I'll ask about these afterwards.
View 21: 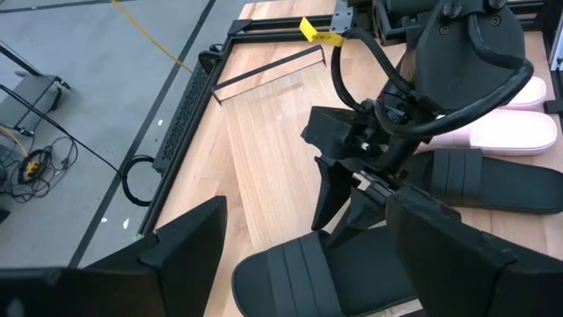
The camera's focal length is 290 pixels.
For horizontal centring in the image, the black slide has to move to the left.
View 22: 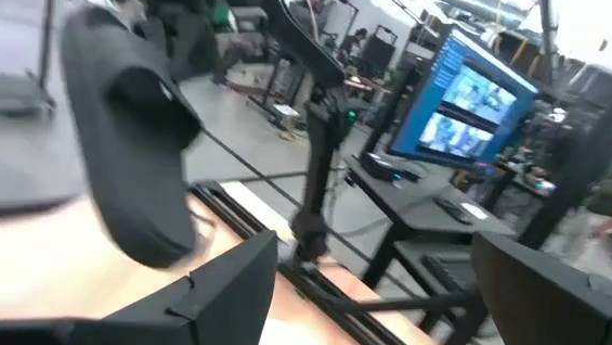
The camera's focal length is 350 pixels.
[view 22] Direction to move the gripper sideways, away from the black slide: right.
